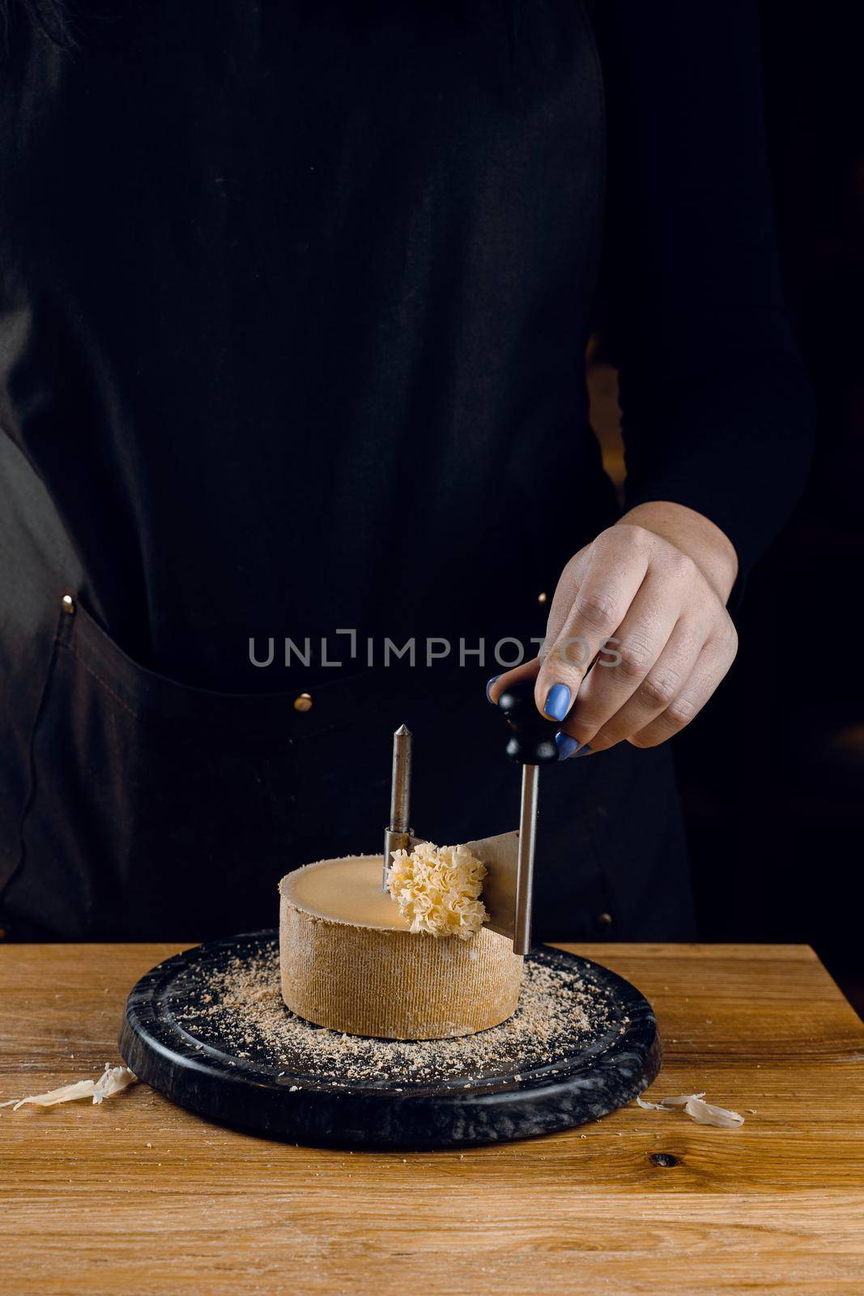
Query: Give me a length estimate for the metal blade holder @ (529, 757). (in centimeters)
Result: 11.2 cm.
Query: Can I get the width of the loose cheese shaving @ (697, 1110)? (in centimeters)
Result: 1.4 cm.
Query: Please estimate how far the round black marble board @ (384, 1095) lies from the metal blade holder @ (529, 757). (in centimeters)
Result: 14.8 cm.
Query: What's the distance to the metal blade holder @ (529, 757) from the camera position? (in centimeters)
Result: 76.5 cm.
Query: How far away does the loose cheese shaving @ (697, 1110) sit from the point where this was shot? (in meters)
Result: 0.746 m.
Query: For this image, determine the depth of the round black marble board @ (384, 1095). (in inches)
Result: 28.4 in.
